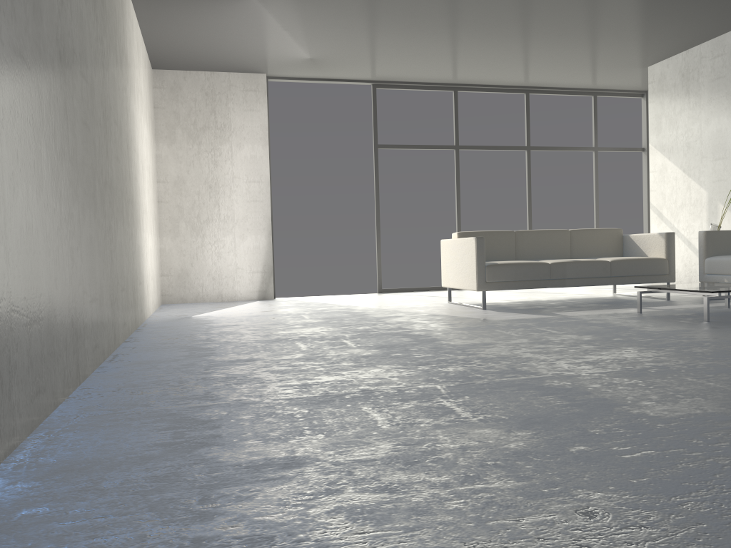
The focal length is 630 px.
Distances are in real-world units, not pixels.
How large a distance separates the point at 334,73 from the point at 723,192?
4201 millimetres

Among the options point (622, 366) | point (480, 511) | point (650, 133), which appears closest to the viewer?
point (480, 511)

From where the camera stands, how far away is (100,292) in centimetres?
303

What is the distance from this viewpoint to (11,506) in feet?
4.16

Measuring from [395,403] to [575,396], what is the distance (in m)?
0.59

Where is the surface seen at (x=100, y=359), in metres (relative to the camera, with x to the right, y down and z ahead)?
(-1.24, 0.40, 2.96)

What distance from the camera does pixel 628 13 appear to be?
18.0ft

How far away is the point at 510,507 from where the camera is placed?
46.9 inches

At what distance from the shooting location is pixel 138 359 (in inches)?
121

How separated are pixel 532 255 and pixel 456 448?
14.9ft

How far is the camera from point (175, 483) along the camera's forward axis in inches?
54.0

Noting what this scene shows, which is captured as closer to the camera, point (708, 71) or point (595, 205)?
point (708, 71)

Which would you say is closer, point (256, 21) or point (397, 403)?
point (397, 403)

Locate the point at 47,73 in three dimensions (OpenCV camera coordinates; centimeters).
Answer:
(-108, -68, 215)

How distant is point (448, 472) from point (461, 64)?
616 cm

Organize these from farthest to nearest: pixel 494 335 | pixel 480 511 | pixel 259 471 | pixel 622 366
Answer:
pixel 494 335 > pixel 622 366 > pixel 259 471 > pixel 480 511

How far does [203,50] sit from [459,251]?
3.18 m

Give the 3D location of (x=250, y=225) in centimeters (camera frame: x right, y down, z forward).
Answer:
(-127, -54, 699)

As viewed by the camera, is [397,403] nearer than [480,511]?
No

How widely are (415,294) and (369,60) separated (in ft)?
8.51

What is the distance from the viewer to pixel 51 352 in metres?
2.07

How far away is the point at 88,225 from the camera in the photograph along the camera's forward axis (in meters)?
2.80

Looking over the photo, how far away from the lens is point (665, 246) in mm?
5534
